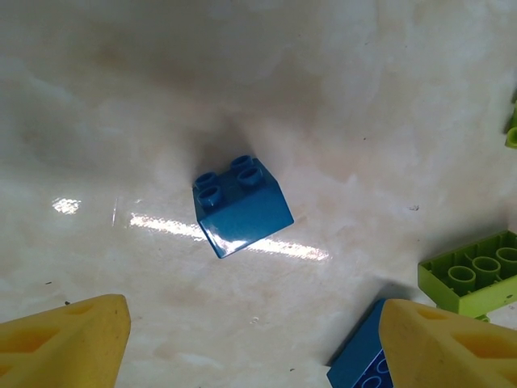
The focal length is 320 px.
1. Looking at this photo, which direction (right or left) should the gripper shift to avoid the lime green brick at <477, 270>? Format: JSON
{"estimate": "left"}
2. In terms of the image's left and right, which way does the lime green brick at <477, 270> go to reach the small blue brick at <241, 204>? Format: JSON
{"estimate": "left"}
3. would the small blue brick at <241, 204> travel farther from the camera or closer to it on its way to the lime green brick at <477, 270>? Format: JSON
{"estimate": "farther"}
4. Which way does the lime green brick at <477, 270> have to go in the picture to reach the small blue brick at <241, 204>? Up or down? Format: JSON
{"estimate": "up"}
